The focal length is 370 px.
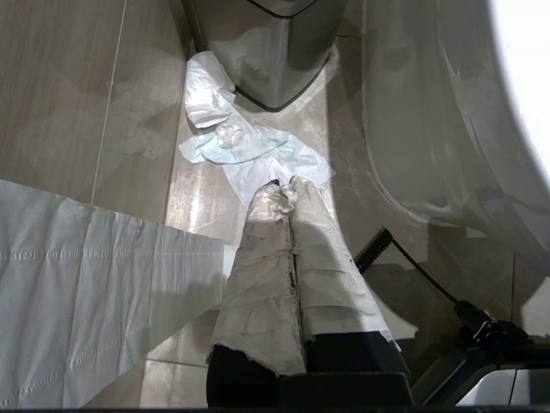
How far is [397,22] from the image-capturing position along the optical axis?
0.616 metres

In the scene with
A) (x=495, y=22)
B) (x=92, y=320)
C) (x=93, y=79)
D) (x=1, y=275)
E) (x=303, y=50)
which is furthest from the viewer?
(x=303, y=50)

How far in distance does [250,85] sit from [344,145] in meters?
0.211

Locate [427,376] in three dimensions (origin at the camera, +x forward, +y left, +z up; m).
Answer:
(0.484, -0.193, -0.214)

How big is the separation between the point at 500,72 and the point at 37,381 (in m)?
0.321

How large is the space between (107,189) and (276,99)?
35.5 centimetres

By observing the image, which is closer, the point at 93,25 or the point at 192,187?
the point at 93,25

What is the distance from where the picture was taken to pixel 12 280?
0.130 metres

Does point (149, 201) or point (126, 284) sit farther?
point (149, 201)

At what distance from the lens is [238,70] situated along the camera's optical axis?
62.6 cm

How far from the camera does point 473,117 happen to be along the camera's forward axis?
307mm

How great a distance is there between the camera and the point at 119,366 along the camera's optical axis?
245 millimetres

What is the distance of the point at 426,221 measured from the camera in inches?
28.35

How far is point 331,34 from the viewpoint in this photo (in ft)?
1.952

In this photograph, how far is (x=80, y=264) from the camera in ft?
0.595

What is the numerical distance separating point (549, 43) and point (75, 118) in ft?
1.183

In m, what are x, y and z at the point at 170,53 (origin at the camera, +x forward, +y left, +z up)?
(0.596, 0.166, 0.247)

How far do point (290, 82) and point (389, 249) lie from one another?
35.1 centimetres

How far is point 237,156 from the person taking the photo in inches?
26.75

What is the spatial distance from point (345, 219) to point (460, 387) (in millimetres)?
338

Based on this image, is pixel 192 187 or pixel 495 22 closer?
pixel 495 22

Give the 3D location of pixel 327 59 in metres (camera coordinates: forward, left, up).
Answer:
(0.746, -0.104, 0.288)

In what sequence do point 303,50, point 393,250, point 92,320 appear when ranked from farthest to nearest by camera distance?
point 393,250, point 303,50, point 92,320
